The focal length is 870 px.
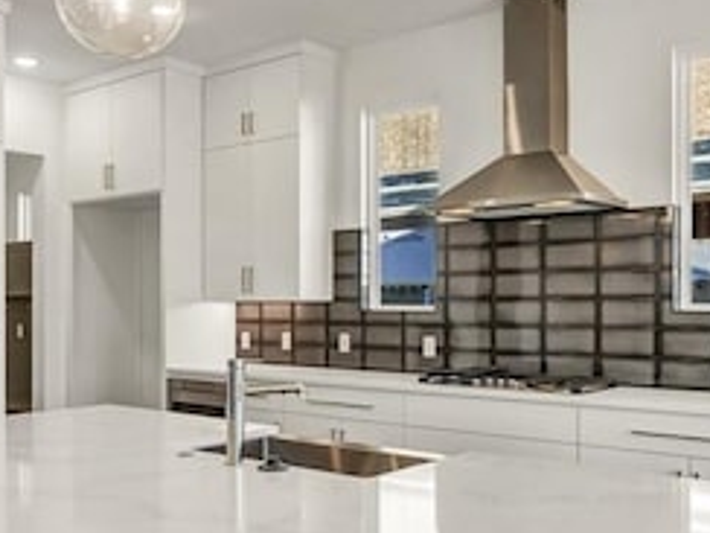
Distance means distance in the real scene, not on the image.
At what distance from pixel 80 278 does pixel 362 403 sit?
249 centimetres

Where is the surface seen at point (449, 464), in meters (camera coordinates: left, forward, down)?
(-0.23, 2.17, 0.50)

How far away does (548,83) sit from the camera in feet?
13.8

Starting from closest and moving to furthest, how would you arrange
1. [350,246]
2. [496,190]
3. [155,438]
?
[155,438]
[496,190]
[350,246]

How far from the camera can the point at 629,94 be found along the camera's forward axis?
4.18 meters

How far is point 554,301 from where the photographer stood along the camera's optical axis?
4.36 metres

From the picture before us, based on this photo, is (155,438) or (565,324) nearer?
(155,438)

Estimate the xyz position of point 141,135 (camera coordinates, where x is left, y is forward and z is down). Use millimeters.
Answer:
(1333, 5351, -797)

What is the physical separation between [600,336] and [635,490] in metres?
2.39

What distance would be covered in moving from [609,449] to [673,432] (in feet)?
0.82

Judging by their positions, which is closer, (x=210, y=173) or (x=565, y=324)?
(x=565, y=324)

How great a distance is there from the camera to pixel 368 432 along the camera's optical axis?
14.0 feet

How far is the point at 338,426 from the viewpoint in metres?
4.38

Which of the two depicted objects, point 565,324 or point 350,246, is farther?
point 350,246

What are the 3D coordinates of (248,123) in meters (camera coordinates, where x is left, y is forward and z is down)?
(0.65, 5.22, -0.84)

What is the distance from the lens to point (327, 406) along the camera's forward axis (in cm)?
445

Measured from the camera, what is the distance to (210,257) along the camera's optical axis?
5.37m

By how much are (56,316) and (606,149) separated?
3595 millimetres

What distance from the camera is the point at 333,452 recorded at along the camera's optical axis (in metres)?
2.52

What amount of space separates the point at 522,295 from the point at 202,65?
243 cm

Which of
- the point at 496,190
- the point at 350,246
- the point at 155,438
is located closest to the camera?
the point at 155,438

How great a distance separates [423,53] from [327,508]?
11.8 ft

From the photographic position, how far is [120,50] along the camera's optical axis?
2038 millimetres
